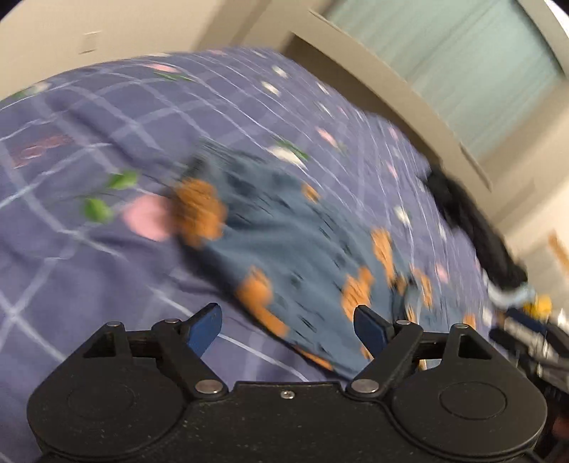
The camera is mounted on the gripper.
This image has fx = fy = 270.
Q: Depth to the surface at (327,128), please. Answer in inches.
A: 21.9
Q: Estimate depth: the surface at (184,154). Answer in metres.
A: 0.225
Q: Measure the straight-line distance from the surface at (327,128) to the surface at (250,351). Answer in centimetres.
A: 53.3
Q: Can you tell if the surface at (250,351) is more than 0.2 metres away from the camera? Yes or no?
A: No
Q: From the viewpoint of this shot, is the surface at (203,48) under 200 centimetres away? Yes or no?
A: Yes
